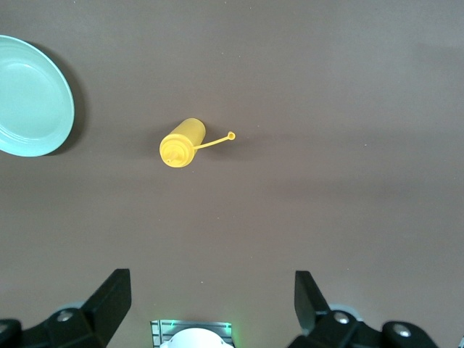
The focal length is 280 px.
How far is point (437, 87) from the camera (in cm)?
47.5
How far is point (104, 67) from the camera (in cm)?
47.3
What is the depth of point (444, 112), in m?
0.490
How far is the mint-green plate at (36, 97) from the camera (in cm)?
48.1
